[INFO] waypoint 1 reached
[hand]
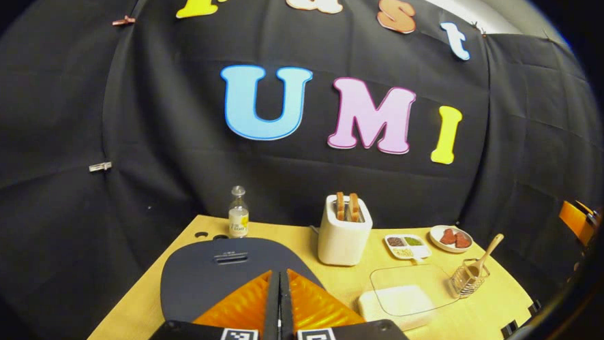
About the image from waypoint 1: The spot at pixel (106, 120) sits 0.584 m from the camera.
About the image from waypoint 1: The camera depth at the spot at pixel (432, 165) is 0.891 m.
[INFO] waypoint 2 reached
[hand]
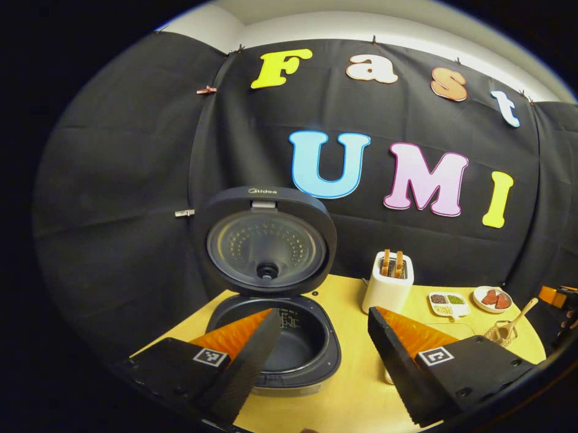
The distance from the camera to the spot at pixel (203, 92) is 0.773 m.
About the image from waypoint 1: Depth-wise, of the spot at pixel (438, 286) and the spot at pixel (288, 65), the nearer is the spot at pixel (438, 286).
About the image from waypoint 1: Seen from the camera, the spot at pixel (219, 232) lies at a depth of 0.677 m.
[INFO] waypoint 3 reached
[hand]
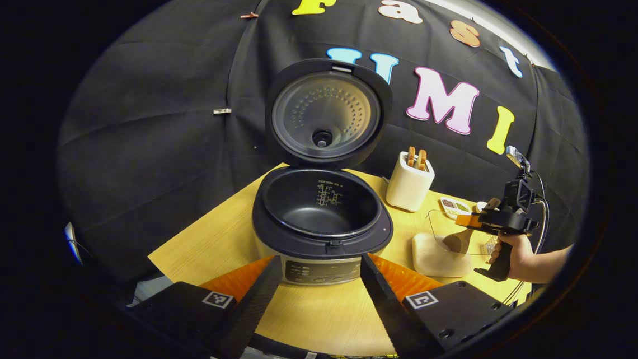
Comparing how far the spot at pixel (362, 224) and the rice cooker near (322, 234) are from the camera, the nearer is the rice cooker near (322, 234).
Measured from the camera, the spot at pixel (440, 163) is 0.740 m away.
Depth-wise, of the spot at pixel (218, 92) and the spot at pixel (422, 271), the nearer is the spot at pixel (422, 271).
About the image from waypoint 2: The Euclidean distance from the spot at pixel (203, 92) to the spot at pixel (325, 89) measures 0.645 m.
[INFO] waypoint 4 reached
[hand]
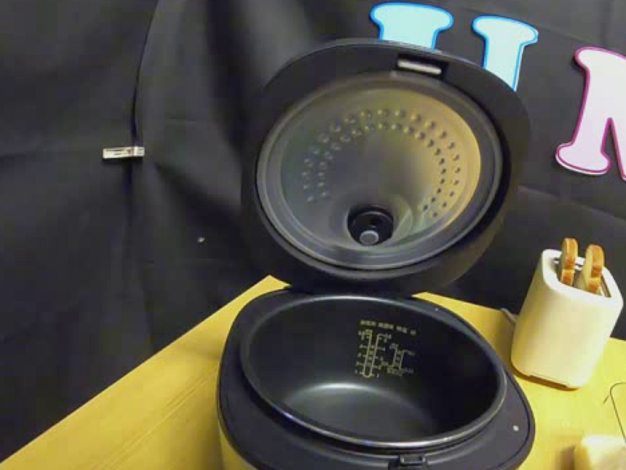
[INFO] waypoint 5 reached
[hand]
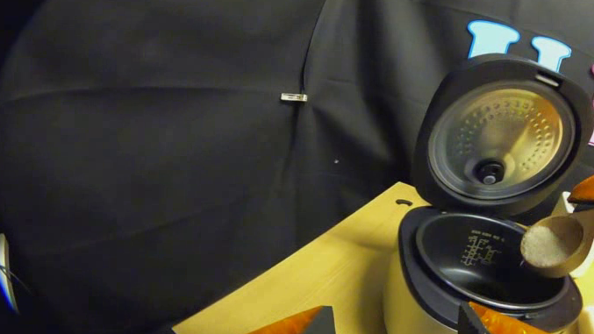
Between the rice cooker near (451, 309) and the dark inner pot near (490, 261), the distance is 0.222 m.
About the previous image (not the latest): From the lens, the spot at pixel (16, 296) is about 0.689 m away.
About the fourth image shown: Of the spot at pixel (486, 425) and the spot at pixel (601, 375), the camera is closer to the spot at pixel (486, 425).
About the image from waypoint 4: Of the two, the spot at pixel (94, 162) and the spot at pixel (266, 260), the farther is the spot at pixel (94, 162).
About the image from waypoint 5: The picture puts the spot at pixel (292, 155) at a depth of 1.003 m.
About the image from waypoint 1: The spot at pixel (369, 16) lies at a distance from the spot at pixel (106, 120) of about 1.207 m.
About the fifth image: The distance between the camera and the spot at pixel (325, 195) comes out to 1.015 m.
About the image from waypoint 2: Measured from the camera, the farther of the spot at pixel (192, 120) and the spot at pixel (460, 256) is the spot at pixel (192, 120).
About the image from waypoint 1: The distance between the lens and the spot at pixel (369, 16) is 0.685 m.
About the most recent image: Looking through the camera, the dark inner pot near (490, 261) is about 0.337 m away.
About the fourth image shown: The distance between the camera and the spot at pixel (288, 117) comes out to 0.312 m.
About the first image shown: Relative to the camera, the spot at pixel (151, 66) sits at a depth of 0.607 m.
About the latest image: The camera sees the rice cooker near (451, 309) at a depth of 0.190 m.
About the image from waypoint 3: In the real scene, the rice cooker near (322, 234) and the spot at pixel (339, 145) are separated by 0.222 m, point to point.
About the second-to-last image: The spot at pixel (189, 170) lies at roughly 0.925 m from the camera.
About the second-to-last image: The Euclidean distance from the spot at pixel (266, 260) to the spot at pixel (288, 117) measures 0.151 m.
